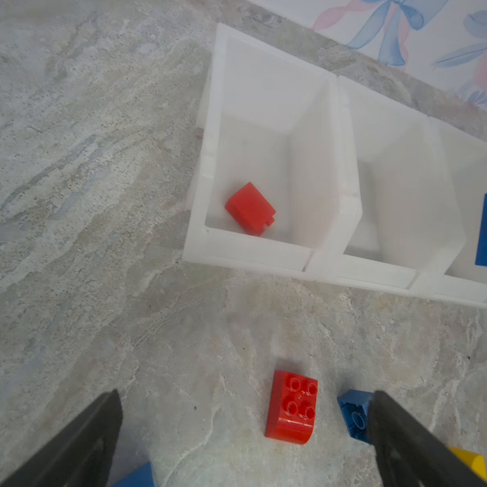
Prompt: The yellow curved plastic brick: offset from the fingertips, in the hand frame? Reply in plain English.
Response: The hand-frame displacement from the fingertips to the yellow curved plastic brick is 0.214 m right, 0.181 m down and 0.076 m forward.

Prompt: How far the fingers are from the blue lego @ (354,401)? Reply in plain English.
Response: The gap between the jaw tips and the blue lego @ (354,401) is about 0.183 m.

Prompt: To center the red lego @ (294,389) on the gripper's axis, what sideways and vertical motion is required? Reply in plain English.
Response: To center the red lego @ (294,389) on the tool axis, the gripper moves 0.041 m right and 0.099 m down.

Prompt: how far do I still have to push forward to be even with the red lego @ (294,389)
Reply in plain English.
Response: The along-axis distance from the fingertips to the red lego @ (294,389) works out to 0.083 m.

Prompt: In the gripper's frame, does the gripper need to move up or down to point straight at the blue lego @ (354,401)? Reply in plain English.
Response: In the gripper's own frame, the vertical direction toward the blue lego @ (354,401) is down.

